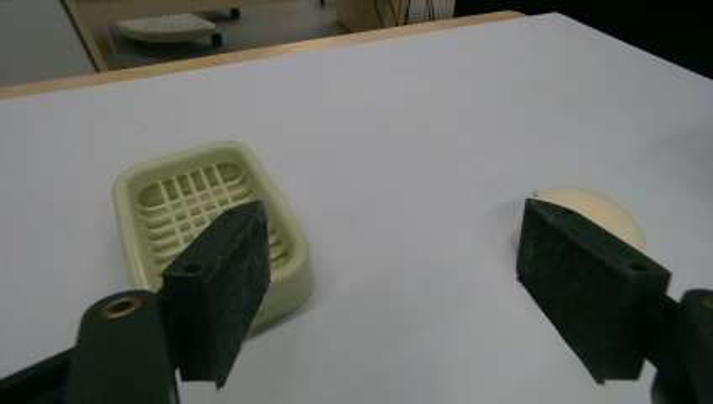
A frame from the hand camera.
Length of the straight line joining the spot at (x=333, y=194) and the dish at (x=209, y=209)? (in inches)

3.3 in

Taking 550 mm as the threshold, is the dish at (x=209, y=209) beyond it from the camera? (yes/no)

no

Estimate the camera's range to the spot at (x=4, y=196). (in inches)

9.6 in

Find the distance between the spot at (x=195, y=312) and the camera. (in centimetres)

6.6 cm

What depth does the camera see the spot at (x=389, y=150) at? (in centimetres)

30.2 cm

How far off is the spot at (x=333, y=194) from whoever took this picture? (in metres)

0.264 m

